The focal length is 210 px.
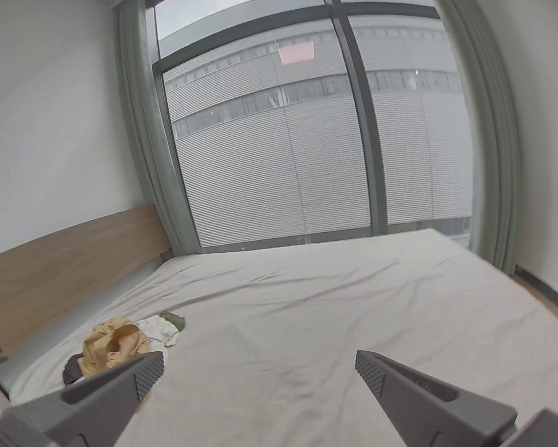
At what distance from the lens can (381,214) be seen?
1.308m

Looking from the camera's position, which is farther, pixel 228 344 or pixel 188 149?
pixel 188 149

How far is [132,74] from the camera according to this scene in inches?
47.36

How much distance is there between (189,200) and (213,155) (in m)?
0.403

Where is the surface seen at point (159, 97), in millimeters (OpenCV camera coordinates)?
(-925, -1042, 1380)

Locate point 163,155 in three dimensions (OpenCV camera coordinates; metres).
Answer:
(-0.830, -0.515, 1.354)

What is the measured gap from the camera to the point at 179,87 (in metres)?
1.437

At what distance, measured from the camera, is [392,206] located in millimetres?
1320

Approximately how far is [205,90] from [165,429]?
1911mm

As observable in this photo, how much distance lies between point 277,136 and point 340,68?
677 mm

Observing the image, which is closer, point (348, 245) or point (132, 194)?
point (348, 245)

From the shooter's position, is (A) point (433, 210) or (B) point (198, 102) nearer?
(A) point (433, 210)

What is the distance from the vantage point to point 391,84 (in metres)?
1.163

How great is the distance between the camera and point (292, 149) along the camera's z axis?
1.441 metres

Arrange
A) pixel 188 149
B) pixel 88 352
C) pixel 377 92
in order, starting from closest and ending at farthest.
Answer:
pixel 88 352
pixel 377 92
pixel 188 149

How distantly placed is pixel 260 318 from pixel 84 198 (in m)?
1.265

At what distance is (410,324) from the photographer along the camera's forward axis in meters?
0.502

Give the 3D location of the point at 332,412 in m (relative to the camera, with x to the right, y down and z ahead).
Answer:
(0.117, 0.366, 0.305)

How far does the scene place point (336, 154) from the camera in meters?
1.410

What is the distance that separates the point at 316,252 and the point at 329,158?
0.676 metres

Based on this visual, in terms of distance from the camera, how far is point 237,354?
51.3 centimetres

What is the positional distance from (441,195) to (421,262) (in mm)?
721

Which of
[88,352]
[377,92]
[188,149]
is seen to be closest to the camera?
[88,352]
